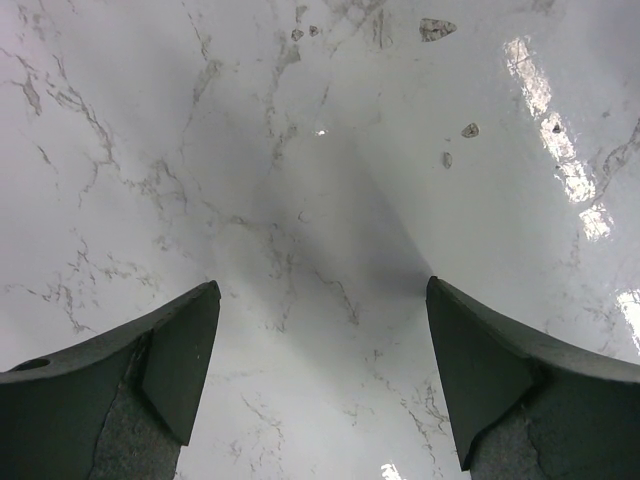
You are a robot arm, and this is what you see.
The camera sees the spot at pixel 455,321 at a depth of 116 mm.
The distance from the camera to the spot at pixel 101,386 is 72 mm.
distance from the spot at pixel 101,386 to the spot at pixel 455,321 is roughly 92 mm
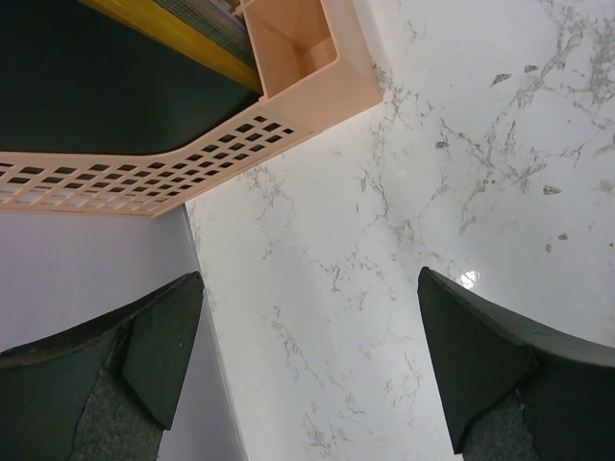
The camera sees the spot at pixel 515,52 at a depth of 276 mm.
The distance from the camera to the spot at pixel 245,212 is 401 mm.
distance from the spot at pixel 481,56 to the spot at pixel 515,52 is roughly 23 mm
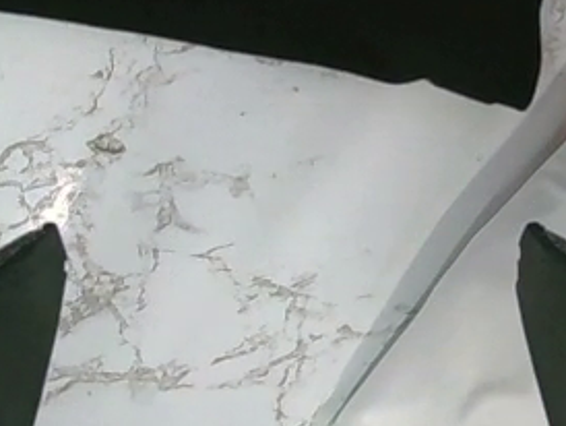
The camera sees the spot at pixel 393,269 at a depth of 325 mm.
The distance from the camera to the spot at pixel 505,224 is 289 mm.
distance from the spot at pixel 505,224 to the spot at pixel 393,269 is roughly 53 mm
